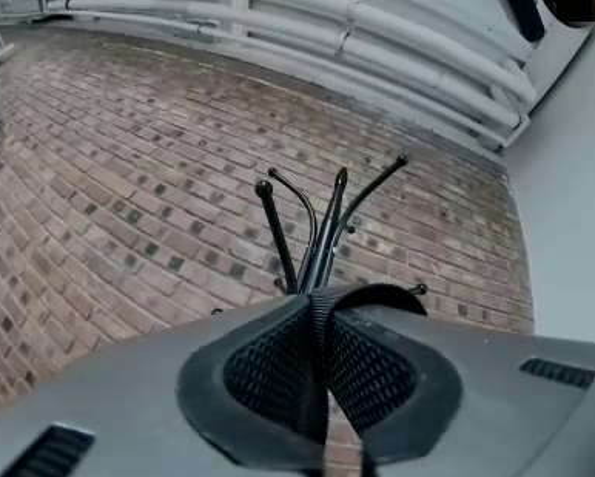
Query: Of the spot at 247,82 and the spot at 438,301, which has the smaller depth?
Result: the spot at 438,301
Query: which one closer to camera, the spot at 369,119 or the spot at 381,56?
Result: the spot at 381,56
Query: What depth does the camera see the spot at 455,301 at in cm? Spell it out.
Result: seventy centimetres
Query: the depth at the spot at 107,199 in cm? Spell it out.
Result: sixty-five centimetres
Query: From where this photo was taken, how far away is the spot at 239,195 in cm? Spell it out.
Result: seventy-four centimetres
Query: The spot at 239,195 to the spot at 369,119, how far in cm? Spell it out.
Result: seventy-seven centimetres
